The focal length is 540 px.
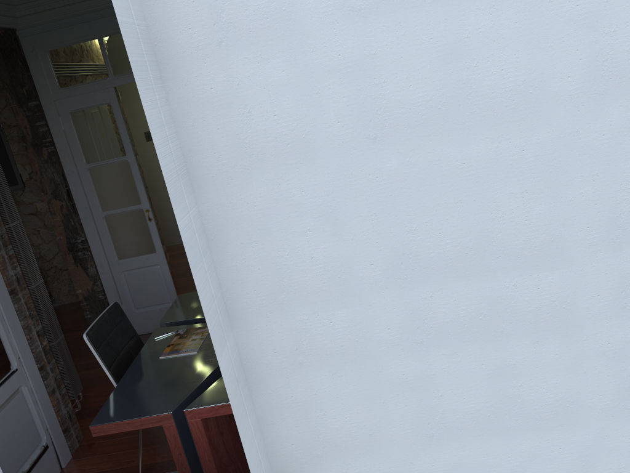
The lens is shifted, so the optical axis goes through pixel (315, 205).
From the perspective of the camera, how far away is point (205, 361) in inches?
112

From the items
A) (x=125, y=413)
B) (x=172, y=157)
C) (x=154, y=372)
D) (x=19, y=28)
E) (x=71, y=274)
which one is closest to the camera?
(x=172, y=157)

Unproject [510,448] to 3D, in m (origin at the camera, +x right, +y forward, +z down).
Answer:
(0.65, 1.82, 0.81)

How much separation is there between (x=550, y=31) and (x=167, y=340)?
260cm

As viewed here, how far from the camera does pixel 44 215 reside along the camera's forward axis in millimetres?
6056

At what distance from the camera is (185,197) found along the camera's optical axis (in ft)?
5.08

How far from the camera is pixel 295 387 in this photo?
179 cm

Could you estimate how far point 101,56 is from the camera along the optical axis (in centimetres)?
438

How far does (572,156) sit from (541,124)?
133mm

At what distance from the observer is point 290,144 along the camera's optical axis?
1.58 metres

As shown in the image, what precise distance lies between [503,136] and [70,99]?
3922 mm

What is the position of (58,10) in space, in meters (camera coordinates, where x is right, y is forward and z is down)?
(-1.99, 4.23, -1.52)

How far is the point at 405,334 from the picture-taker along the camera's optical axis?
1.73 m

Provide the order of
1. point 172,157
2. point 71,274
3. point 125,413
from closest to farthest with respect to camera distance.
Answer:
point 172,157 → point 125,413 → point 71,274

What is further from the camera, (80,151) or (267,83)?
(80,151)

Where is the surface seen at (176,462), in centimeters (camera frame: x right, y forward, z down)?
(-64, 252, 118)

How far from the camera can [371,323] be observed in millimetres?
1721

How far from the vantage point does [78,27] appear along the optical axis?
4.30m

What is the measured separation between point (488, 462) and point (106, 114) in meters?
3.87

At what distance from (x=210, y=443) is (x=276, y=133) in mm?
1632

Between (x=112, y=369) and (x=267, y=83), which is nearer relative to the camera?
(x=267, y=83)

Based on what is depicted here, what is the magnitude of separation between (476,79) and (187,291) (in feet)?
15.9

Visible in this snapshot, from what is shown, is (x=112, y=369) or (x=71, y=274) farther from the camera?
(x=71, y=274)
